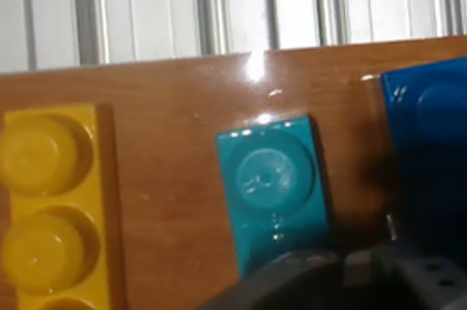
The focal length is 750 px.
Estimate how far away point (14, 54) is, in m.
0.281
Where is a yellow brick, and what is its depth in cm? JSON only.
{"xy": [54, 152], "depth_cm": 24.0}
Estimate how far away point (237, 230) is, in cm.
24.0
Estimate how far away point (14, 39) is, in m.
0.281
